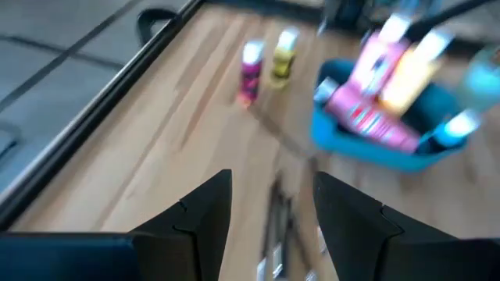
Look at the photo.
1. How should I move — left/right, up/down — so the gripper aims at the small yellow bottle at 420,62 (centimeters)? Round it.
21cm right, then 4cm up.
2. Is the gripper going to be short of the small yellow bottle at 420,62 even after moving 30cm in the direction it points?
No.
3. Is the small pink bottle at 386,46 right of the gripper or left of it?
Right.
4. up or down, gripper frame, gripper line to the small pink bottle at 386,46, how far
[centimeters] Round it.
6cm up.
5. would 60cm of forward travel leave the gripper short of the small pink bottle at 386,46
No.
